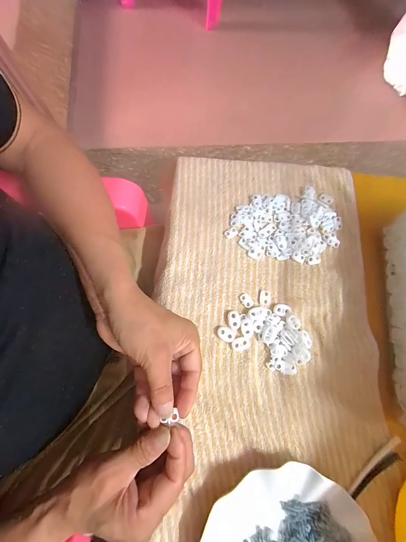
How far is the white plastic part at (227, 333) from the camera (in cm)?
29.6
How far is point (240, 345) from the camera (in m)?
0.292
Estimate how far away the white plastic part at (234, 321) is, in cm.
30.0
